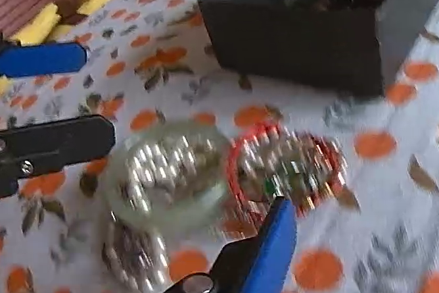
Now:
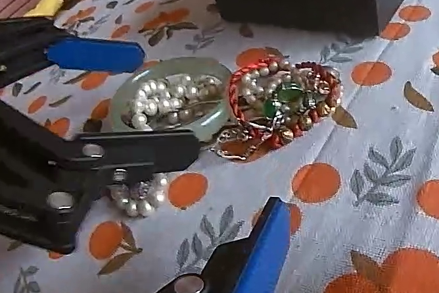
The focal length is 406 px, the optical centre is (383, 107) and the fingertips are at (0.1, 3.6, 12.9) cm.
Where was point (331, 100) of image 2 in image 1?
[333, 178]
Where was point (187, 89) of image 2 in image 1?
[184, 155]
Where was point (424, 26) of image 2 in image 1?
[431, 87]
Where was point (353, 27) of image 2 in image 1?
[356, 85]
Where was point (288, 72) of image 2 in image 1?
[289, 142]
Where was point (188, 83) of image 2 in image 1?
[184, 147]
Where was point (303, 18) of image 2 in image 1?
[304, 72]
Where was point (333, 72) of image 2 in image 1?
[336, 145]
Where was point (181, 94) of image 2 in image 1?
[177, 161]
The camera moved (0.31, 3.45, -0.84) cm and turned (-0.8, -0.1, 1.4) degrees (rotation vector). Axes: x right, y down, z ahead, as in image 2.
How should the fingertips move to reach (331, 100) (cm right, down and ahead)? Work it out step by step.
Match in image 1: (333, 178)
Lens distortion: small
With the camera's turn undone = (333, 178) rotated by (0.8, 0.1, -1.4) degrees = (336, 173)
Shift in y = 173 - 100 = 73 px
Pixels from centre = 173 - 107 = 66 px
Depth = (focal length * move down - pixels from centre * move ahead) / shift = (406 * 3.45 - 66 * (-0.84)) / 73 = (1400.7 - (-55.44)) / 73 = 1456.14 / 73 = 19.9 cm
Right of the camera = (x - centre x) * depth / focal length = (331 - 383) * 19.9 / 406 = -2.5 cm
Down from the camera = (y - centre y) * depth / focal length = (100 - 107) * 19.9 / 406 = -0.3 cm
From the fingertips = (right, down, depth) - fingertips = (-2.5, -0.3, 19.9) - (0.1, 3.6, 12.9) = (-2.6, -3.9, 7.0) cm
Between the fingers? no
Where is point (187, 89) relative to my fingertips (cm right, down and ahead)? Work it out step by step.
Match in image 1: (184, 155)
Lens distortion: too large to triangulate
Depth ≈ 20.1 cm
Right of the camera ≈ -10.6 cm
Down from the camera ≈ -1.0 cm
From the fingertips = (right, down, depth) - fingertips = (-10.6, -1.0, 20.1) - (0.1, 3.6, 12.9) = (-10.7, -4.6, 7.2) cm
Between the fingers? no
